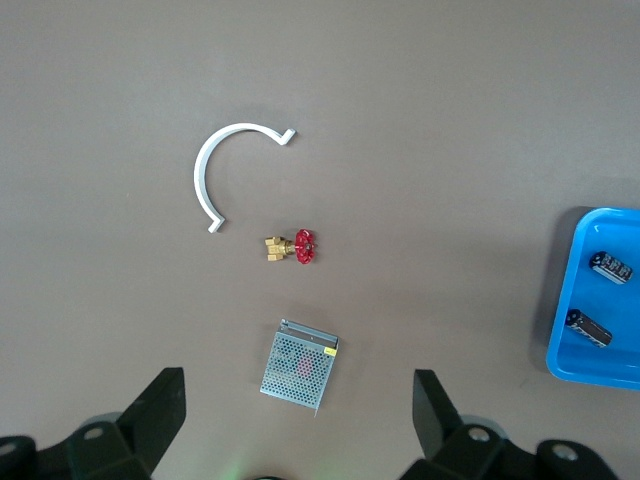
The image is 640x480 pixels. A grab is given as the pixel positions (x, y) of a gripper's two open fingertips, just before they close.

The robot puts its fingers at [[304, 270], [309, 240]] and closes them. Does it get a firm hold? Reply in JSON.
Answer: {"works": false, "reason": "finger_hits_object"}

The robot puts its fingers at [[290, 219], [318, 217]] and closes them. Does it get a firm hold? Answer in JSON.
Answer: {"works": false, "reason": "misses"}

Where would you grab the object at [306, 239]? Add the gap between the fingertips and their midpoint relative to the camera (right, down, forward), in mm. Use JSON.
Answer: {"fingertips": [[292, 245], [319, 243]], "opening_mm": 42, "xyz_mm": [-26, 0, 593]}

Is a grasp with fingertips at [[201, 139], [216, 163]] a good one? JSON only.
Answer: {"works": true}

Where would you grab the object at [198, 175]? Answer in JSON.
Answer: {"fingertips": [[203, 139], [219, 153]]}

